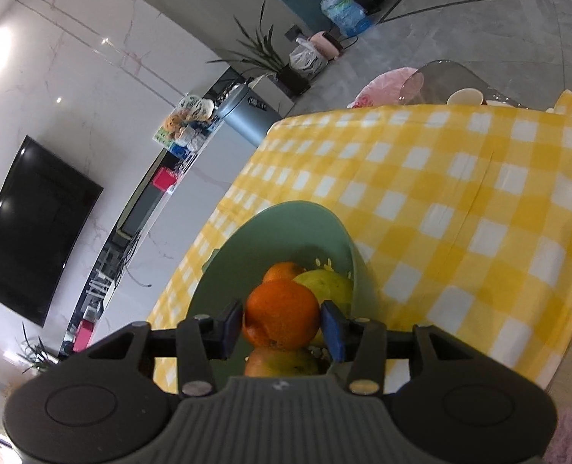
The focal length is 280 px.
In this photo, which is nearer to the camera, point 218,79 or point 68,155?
point 68,155

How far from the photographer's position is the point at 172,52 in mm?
1526

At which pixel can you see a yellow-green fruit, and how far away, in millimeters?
[329,287], 197 millimeters

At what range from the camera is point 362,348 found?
0.248ft

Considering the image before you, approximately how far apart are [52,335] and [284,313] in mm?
2432

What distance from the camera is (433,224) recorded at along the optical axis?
0.213 metres

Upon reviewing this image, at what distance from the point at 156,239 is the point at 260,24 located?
171.0cm

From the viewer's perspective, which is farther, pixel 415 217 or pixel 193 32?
pixel 193 32

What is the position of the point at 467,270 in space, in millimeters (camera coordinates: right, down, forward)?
(130, 26, 172)

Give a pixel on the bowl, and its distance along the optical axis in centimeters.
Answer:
[285, 226], 26.1 centimeters

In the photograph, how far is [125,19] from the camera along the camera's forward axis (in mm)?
1276

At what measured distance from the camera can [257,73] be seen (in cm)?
182.8

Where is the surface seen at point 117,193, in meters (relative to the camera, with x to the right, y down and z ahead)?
(-1.094, -0.260, 1.623)

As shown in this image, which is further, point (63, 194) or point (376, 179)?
point (63, 194)

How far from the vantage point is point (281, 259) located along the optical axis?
292 millimetres

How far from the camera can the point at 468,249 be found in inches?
7.05

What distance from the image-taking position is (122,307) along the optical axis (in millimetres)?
1569

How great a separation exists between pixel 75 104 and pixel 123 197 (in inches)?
28.82

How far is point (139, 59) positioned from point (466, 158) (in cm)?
196.9
